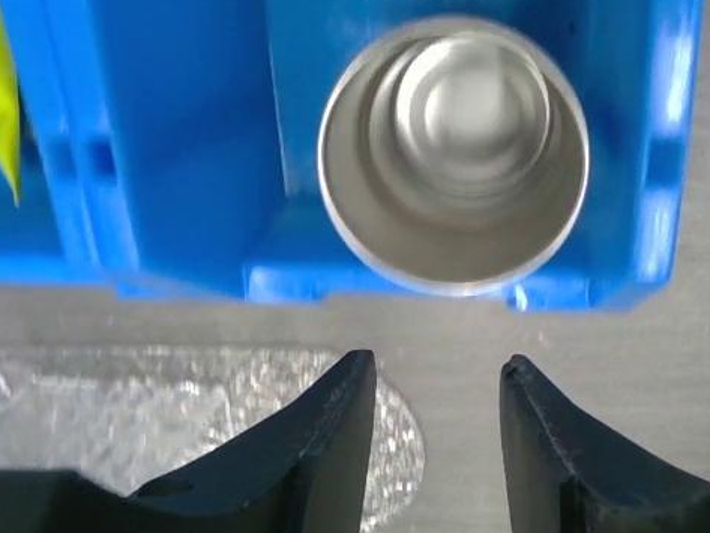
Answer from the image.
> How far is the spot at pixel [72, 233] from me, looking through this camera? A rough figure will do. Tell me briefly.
Estimated at 187mm.
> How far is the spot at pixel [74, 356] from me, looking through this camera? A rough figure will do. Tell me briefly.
Estimated at 352mm.
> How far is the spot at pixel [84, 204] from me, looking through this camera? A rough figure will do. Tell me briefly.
Estimated at 183mm.
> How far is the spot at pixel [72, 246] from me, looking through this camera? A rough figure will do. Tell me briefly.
Estimated at 189mm.
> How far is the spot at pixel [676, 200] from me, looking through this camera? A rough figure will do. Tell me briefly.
Estimated at 147mm.
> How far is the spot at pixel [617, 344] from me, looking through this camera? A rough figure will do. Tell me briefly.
Estimated at 280mm.
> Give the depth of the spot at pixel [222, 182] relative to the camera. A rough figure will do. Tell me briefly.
230mm.
